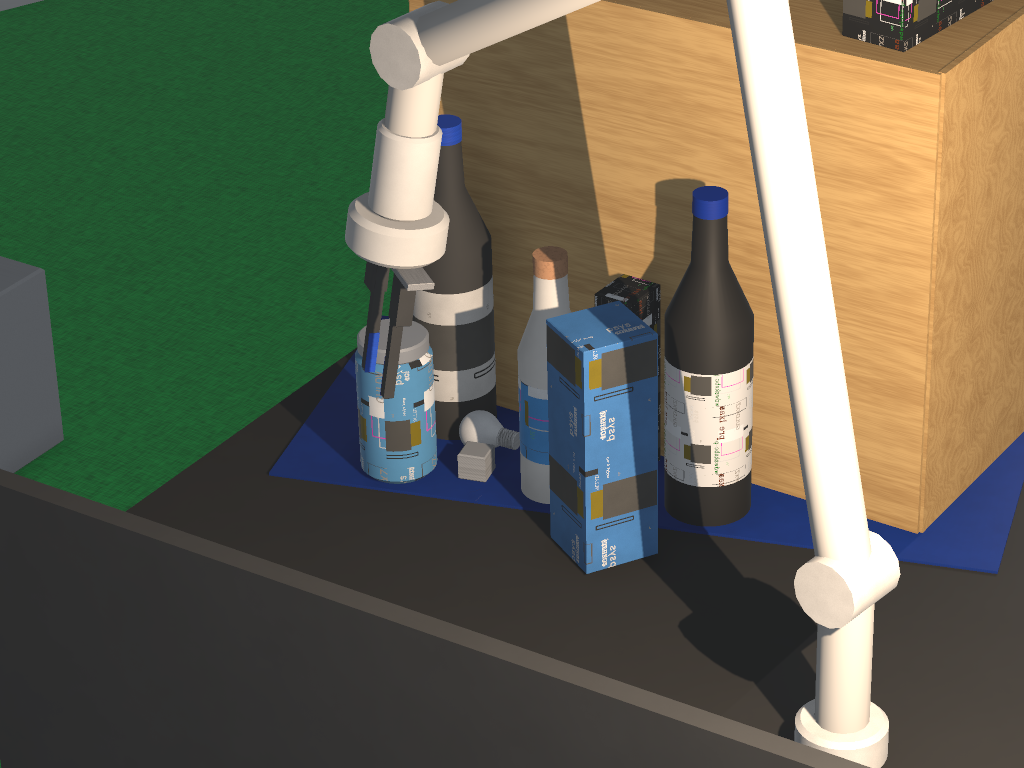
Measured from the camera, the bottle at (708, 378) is 8.2 feet away.
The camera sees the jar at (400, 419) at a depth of 8.5 feet.
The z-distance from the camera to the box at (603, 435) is 8.0 feet.
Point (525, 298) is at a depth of 8.8 feet.
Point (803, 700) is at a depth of 7.7 feet.
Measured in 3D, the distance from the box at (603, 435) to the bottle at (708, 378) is 0.4 feet.
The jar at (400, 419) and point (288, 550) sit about 0.5 feet from each other.
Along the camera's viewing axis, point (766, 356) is 8.4 feet out.
